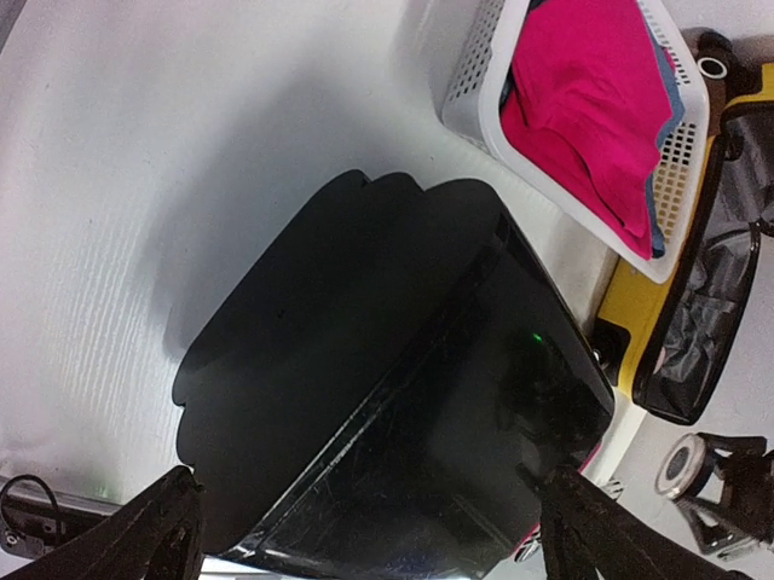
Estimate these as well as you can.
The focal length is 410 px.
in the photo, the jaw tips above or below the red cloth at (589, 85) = Below.
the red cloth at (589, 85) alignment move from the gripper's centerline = Right 163 mm; up 112 mm.
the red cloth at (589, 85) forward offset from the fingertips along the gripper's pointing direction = 239 mm.
